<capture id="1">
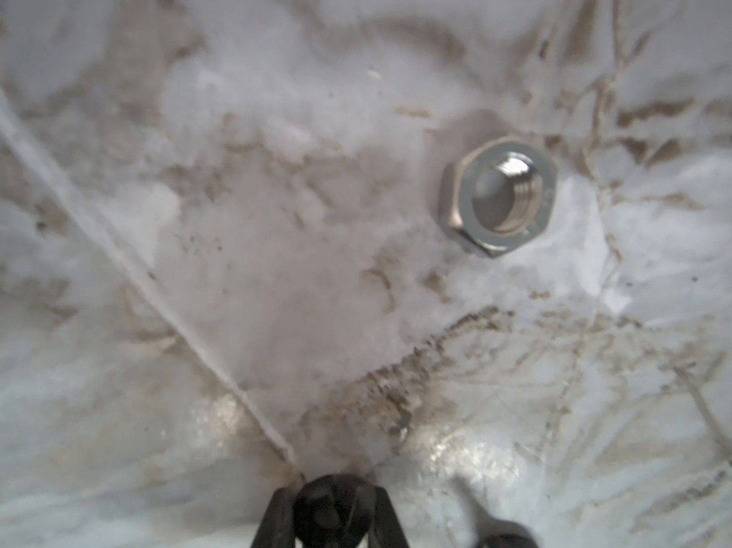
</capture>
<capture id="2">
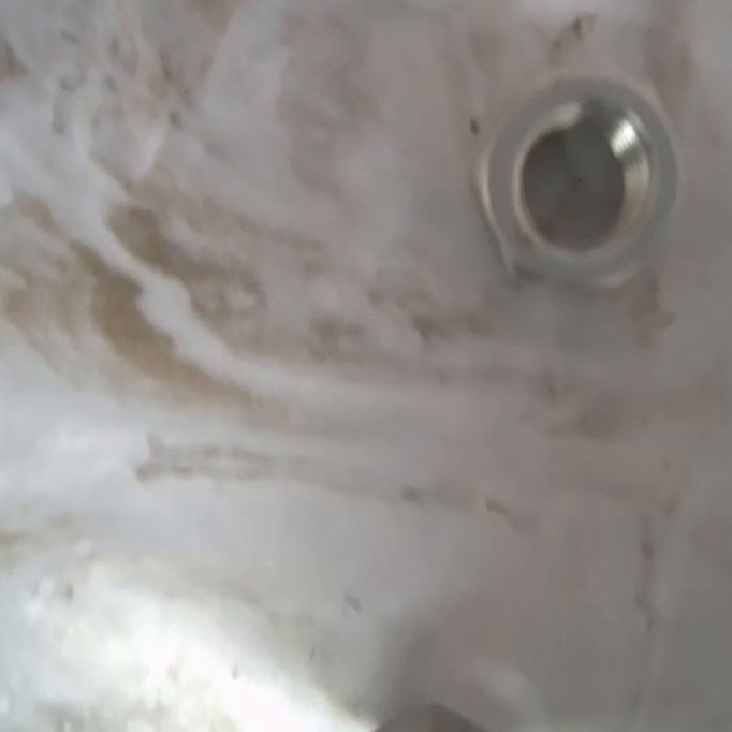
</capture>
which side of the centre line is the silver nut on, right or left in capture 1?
right
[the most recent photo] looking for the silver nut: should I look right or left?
right
